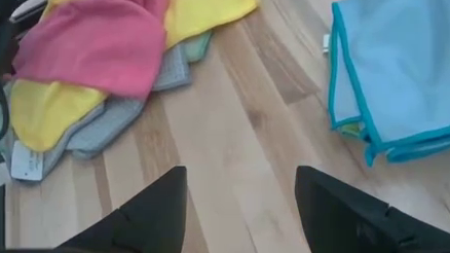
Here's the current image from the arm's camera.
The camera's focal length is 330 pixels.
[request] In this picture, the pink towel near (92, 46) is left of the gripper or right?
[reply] Left, that's it.
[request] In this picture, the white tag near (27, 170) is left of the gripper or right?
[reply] Left, that's it.
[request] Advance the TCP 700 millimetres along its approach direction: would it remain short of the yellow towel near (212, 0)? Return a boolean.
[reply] false
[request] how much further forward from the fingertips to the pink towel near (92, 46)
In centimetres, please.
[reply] Roughly 31.7 centimetres.
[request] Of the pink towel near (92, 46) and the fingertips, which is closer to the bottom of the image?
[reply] The fingertips are closer to the bottom edge than the pink towel near (92, 46).
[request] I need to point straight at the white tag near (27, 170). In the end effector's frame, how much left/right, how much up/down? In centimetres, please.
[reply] It's 23.2 centimetres left and 14.3 centimetres down.
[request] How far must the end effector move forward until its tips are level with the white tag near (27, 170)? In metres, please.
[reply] It's 0.259 metres.
